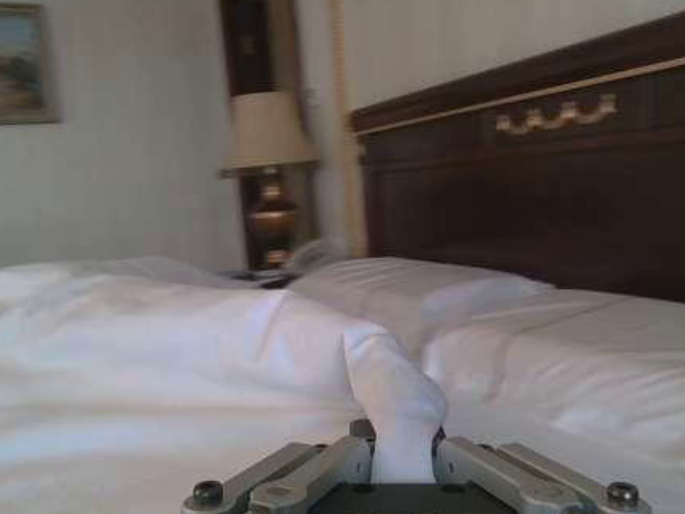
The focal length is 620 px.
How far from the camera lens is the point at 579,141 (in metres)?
1.367

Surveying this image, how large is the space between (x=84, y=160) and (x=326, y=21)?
1.765 meters

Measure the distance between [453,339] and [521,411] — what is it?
0.205 metres

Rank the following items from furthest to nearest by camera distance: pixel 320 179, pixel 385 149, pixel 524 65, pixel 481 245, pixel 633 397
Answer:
pixel 320 179 → pixel 385 149 → pixel 481 245 → pixel 524 65 → pixel 633 397

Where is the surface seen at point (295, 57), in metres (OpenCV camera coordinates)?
(-0.209, -0.885, 2.808)

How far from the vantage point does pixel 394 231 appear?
2155 mm

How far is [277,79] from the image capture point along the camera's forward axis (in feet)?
9.891

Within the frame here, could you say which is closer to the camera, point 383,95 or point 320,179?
point 383,95

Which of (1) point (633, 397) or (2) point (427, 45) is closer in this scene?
(1) point (633, 397)

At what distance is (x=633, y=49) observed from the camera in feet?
3.950

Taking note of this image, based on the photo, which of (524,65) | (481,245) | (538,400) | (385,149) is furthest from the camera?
(385,149)

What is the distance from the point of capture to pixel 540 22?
4.879ft

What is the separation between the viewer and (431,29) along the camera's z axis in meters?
1.891

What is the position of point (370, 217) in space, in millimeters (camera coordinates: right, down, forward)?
(105, -140, 2252)

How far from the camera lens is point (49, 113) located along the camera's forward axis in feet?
11.258

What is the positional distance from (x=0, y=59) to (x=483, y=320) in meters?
3.206

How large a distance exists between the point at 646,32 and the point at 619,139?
8.25 inches

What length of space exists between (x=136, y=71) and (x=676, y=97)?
314.9 cm

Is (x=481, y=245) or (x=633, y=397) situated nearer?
(x=633, y=397)

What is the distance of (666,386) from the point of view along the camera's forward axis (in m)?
0.750

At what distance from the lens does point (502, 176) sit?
161.9 cm

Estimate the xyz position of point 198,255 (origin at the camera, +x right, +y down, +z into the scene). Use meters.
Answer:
(-0.886, -0.005, 3.863)

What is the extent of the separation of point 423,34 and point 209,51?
2203 mm
